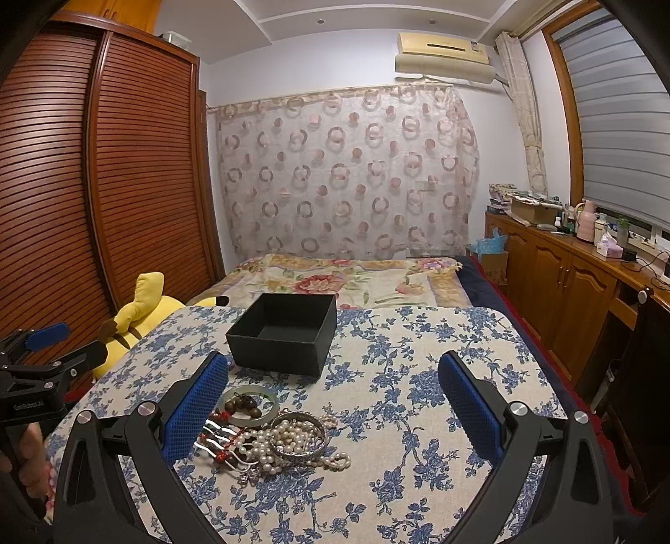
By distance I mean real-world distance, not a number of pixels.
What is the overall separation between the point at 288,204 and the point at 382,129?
1.047m

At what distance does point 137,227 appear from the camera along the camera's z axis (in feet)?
2.737

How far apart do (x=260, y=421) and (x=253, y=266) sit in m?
1.331

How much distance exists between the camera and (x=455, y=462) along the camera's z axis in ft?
0.593

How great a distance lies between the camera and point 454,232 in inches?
80.91

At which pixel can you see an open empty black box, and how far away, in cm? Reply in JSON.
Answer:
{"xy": [285, 333], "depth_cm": 41.6}

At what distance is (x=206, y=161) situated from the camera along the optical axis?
189.4cm

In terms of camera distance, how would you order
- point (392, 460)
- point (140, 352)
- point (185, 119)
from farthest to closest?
point (185, 119) > point (140, 352) > point (392, 460)

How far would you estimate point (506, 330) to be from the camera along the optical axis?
1.157 feet

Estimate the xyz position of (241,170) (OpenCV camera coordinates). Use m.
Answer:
(-0.846, -1.024, 2.104)

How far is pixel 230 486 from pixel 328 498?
0.093 meters

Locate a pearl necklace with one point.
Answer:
(289,450)

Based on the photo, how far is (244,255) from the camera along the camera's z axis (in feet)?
7.948

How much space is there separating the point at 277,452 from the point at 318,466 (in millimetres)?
42

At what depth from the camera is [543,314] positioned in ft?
3.845

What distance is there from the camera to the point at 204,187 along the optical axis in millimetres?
1310

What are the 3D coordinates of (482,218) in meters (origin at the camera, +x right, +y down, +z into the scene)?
(1.341, -0.578, 2.002)

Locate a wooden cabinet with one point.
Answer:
(574, 285)

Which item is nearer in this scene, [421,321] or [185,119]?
[421,321]

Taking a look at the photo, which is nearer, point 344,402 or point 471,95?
point 344,402
